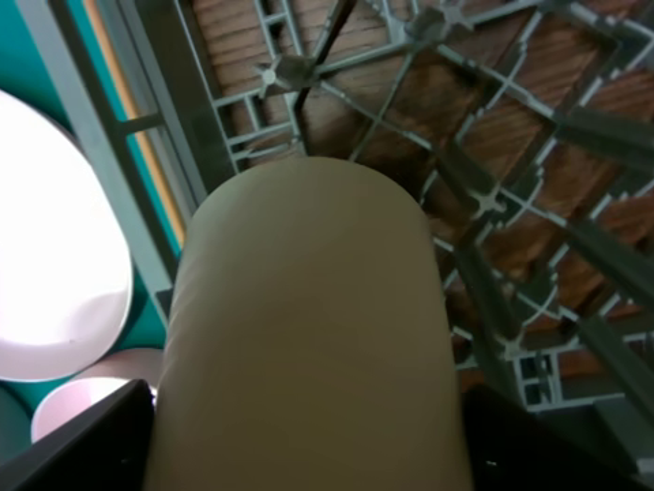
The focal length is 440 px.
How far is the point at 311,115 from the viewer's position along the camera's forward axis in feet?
0.70

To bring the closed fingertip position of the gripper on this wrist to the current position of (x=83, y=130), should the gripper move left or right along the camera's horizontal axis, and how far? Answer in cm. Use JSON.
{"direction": "left", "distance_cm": 6.9}

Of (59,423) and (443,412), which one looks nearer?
(443,412)

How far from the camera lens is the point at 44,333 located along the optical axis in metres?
0.28

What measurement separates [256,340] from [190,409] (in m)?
0.02

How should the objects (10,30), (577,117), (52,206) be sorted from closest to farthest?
1. (577,117)
2. (10,30)
3. (52,206)

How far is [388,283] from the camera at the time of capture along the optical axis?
88 mm

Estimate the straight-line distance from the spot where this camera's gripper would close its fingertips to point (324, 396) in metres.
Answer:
0.03

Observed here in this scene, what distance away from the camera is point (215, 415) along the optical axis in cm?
7.2

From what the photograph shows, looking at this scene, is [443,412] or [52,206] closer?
[443,412]

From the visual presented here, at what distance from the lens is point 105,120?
13.1cm

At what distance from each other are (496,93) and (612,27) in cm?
4.8

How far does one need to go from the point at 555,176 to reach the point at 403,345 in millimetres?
169

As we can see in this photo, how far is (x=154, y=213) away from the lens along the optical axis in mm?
144

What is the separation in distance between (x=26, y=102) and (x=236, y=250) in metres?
0.21

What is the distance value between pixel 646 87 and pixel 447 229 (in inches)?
4.02

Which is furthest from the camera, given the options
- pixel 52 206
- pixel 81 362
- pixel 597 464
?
pixel 81 362

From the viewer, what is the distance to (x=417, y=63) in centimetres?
20.0

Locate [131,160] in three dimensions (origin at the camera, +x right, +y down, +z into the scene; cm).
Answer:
(-6.3, -2.7, 13.8)

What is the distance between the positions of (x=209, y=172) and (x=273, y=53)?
0.204 ft

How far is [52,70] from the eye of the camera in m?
0.12

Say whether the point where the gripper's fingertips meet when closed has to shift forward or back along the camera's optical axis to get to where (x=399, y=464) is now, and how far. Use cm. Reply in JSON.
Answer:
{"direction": "back", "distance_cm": 2.5}

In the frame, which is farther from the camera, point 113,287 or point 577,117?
point 113,287

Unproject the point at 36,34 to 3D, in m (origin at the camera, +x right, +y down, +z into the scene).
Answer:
(-0.083, -0.060, 0.120)

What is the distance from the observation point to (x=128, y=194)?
0.14 m

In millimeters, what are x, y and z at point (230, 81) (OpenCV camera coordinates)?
(-46, -79, 209)

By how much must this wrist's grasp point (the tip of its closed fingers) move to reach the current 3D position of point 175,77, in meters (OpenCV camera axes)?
(-0.056, -0.102, 0.080)
